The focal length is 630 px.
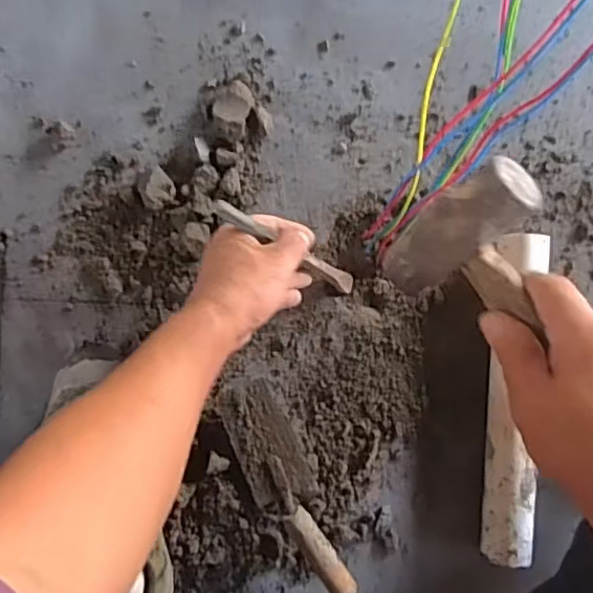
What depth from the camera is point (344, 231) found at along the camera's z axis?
64.8 centimetres

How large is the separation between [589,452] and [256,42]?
509mm

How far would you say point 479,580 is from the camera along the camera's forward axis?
640 millimetres

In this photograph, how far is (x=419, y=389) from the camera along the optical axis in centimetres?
64.4

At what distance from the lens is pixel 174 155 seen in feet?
2.04

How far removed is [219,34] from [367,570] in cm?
56.6

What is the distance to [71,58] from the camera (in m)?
0.62

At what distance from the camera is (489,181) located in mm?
353

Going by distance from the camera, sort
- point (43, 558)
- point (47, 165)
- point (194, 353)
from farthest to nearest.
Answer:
point (47, 165)
point (194, 353)
point (43, 558)

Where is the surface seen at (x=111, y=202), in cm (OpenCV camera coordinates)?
(-18.0, -9.1, 62.2)

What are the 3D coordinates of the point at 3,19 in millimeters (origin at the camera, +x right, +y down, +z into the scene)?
(-282, -267, 621)

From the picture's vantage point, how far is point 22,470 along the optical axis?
0.31 m

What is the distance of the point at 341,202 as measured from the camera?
25.45 inches

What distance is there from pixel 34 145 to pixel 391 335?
1.306ft

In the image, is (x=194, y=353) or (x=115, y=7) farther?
(x=115, y=7)

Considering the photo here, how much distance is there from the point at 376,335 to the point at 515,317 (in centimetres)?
27.7

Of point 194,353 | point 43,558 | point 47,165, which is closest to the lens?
point 43,558

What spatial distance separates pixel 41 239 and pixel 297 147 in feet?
0.88

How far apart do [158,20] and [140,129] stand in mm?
111

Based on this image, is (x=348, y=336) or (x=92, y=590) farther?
(x=348, y=336)

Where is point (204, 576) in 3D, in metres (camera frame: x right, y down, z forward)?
(-0.090, 0.278, 0.620)

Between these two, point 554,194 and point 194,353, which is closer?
point 194,353

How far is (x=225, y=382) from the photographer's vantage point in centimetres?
62.7
